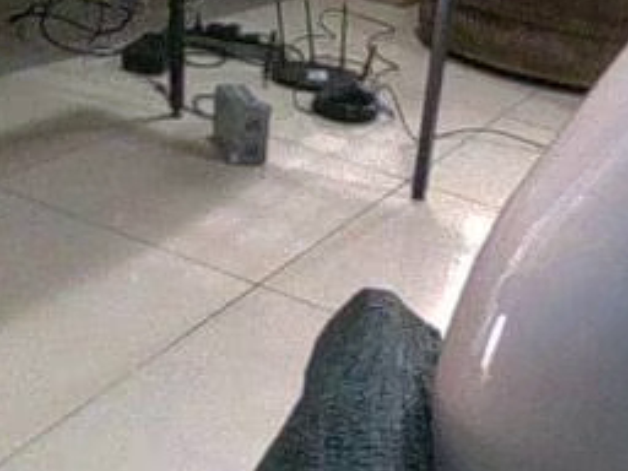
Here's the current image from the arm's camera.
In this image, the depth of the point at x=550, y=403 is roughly 7 cm.
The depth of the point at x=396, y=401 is 8 cm.
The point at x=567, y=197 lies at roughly 7 cm from the camera.
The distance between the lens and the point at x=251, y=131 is 173 cm.
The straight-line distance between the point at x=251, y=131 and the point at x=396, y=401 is 167 cm.
